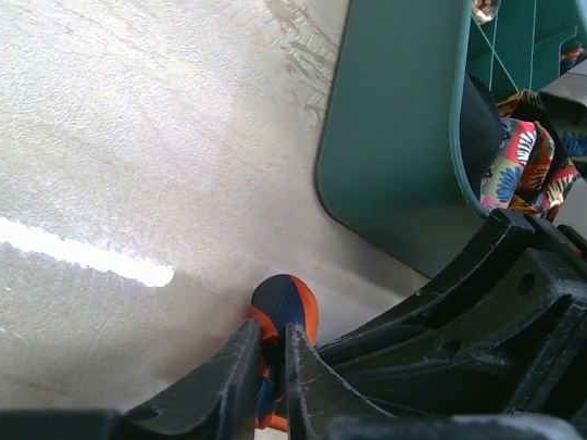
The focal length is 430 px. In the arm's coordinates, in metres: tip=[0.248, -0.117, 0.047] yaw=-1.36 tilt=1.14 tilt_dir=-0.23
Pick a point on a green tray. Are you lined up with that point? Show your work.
Green tray: pixel (391, 179)
Spot straight below the gripper: (266, 333)
Gap right in the image ≈ 0.056 m
Gap up in the image ≈ 0.065 m
Image right, in the arm's axes = (cos(yaw), sin(yaw)) = (cos(-1.36), sin(-1.36)) = (0.209, -0.978)
Image up, in the arm's axes = (-sin(yaw), cos(yaw)) = (0.978, 0.209)
Move = gap right * image right + gap up * image up = 0.056 * (0.209, -0.978) + 0.065 * (0.978, 0.209) = (0.075, -0.041) m
Goal = tip + move = (0.248, -0.117) + (0.075, -0.041) = (0.323, -0.158) m
Distance to move = sqrt(0.075^2 + (-0.041)^2) = 0.085 m
Lined up (within 0.02 m)? 0.085 >= 0.02, so no
